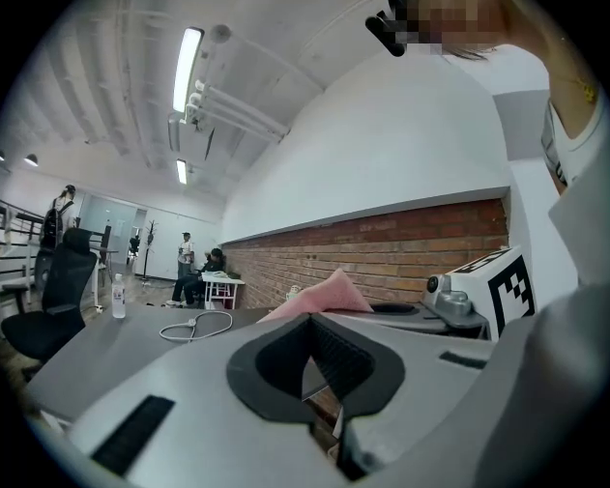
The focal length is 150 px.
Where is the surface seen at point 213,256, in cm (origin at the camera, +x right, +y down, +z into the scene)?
(-194.8, 27.3, 281.3)

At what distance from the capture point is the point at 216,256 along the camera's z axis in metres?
2.837

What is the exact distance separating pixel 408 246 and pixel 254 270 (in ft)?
6.036

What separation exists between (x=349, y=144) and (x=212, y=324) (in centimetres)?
137.5

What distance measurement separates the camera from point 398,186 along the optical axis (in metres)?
0.572

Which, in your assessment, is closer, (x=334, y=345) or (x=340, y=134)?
(x=334, y=345)

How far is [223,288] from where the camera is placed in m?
2.066

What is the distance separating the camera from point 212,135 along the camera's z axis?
1.869 metres

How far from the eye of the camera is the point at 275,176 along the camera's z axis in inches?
66.25

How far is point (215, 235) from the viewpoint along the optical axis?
15.085 ft

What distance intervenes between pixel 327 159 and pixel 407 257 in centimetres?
85.8

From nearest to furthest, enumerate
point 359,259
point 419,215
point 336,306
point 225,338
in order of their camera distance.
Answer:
point 225,338
point 336,306
point 419,215
point 359,259

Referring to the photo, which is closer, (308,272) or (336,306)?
(336,306)

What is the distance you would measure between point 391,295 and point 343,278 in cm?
68.1

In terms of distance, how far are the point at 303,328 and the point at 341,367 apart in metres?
0.037

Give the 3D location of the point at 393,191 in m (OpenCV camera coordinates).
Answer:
(0.408, -0.239, 0.587)

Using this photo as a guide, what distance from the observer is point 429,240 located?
1.778ft

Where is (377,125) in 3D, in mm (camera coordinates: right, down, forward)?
(441, -726, 685)

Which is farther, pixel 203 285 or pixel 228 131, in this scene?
pixel 203 285

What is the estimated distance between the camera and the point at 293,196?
49.24 inches

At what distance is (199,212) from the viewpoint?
431.2 cm

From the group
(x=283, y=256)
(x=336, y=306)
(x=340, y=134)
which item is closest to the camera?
(x=336, y=306)

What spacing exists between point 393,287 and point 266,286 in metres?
1.347
